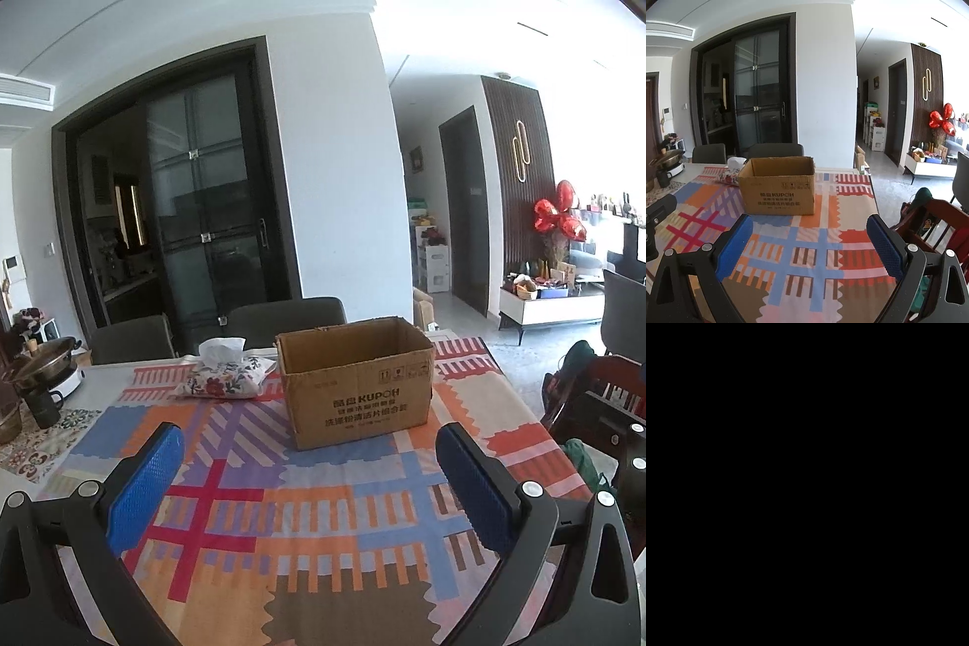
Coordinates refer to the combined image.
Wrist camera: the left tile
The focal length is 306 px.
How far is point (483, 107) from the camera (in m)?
1.726
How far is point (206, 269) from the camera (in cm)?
167.8
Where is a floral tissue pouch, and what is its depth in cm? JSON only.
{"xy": [227, 375], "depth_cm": 63.9}
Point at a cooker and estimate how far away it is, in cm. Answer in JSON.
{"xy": [48, 360], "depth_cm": 64.7}
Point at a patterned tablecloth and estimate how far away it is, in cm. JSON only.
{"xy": [314, 522], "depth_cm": 34.5}
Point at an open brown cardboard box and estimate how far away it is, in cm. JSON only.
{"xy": [356, 380], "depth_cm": 42.9}
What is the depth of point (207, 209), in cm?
154.0
